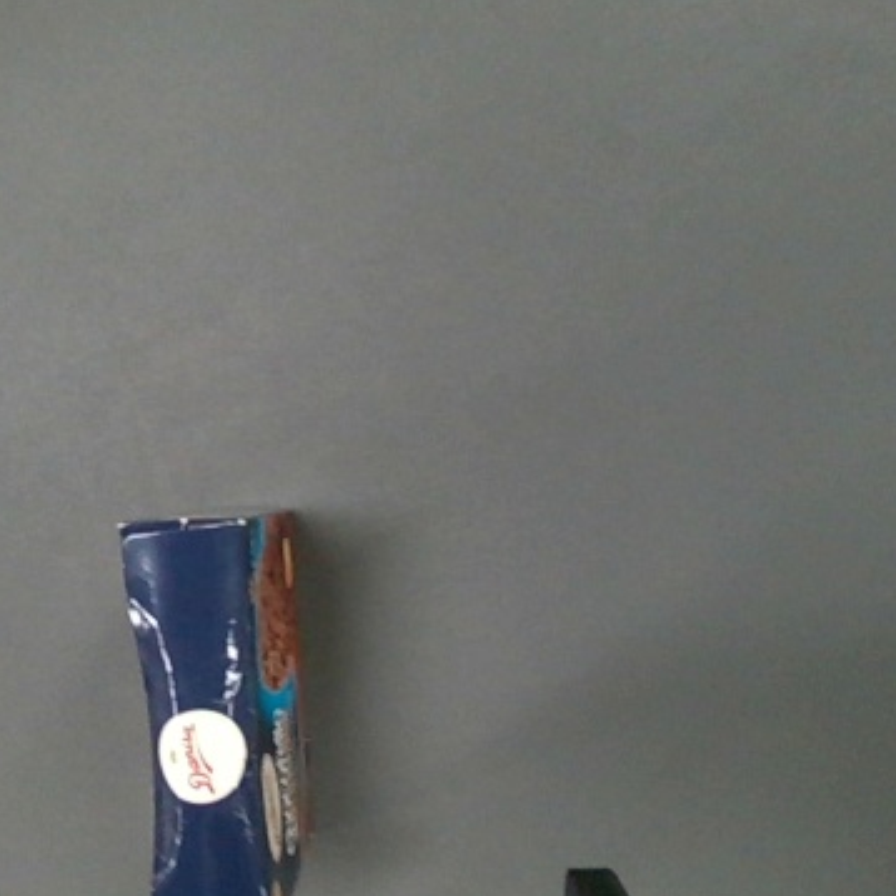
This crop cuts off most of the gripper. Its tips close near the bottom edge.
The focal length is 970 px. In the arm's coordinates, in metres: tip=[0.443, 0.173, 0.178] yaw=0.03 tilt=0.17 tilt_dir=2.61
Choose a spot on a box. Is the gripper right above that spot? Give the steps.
Box: at (241, 574)
Spot straight below the gripper: (397, 642)
Gap right in the picture ≈ -0.035 m
Gap up in the picture ≈ 0.039 m
Picture right, in the arm's axes = (cos(yaw), sin(yaw)) = (cos(0.03), sin(0.03)) = (1.000, 0.030)
Picture up, in the arm's axes = (-sin(yaw), cos(yaw)) = (-0.030, 1.000)
Move = gap right · picture right + gap up · picture up = -0.035 · (1.000, 0.030) + 0.039 · (-0.030, 1.000) = (-0.036, 0.038) m
New position = tip + move = (0.443, 0.173) + (-0.036, 0.038) = (0.407, 0.211) m
Length of the move = √((-0.036)² + 0.038²) = 0.052 m
Lined up (within 0.02 m)? 0.052 ≥ 0.02, so no
